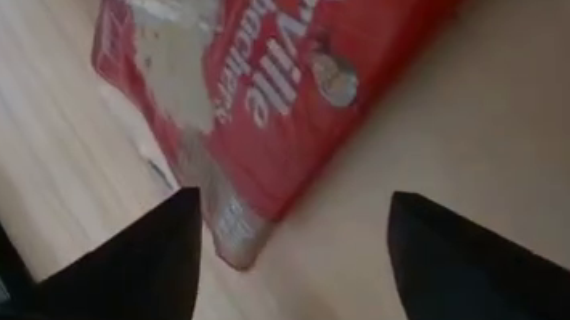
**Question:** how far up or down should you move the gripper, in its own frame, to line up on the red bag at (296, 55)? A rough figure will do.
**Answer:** It's 3 cm up.

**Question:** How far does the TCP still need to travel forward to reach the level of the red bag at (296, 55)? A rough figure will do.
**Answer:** About 3 cm, forward only.

